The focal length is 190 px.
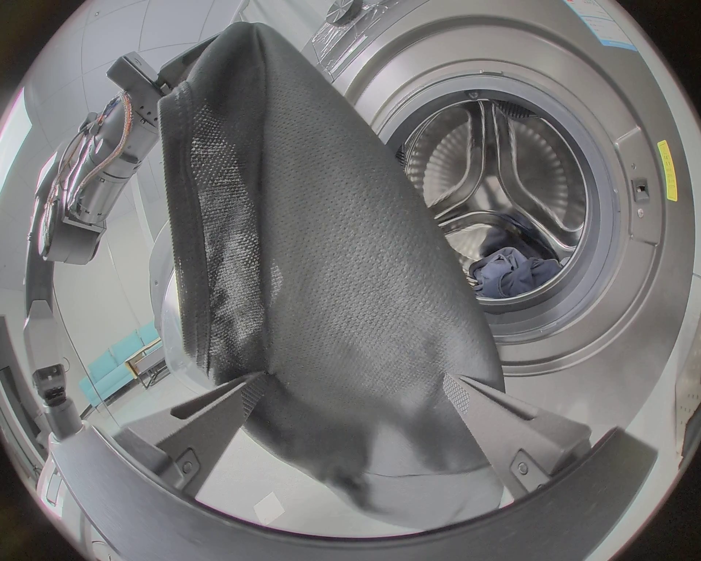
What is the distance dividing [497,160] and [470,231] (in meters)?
0.196

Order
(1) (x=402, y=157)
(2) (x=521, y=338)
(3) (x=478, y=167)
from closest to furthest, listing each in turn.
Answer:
(2) (x=521, y=338) < (1) (x=402, y=157) < (3) (x=478, y=167)

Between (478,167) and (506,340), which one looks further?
(478,167)

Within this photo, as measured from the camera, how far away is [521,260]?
1.026 ft

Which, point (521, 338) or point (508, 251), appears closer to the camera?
point (521, 338)

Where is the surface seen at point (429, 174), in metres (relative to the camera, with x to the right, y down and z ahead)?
(0.208, -0.284, 0.448)

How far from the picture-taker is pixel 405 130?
0.195m

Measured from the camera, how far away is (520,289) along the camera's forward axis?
25.9 cm

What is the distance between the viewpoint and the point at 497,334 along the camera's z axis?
0.704 feet

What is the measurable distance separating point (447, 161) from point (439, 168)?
30mm

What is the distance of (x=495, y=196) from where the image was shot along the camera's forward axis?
0.353 metres

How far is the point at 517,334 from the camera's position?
0.630ft

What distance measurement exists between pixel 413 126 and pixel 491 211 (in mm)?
320

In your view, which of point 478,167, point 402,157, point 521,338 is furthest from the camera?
point 478,167

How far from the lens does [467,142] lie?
13.38 inches

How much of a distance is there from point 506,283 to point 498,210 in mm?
207

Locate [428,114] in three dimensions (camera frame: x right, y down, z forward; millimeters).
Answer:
(92, -200, 175)

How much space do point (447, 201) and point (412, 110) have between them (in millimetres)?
335

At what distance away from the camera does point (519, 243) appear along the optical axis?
0.361m

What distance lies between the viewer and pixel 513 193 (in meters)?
0.318

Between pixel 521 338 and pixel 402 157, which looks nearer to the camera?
pixel 521 338

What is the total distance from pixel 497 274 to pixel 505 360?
0.559 feet

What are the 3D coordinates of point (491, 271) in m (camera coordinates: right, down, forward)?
(0.284, -0.017, 0.333)
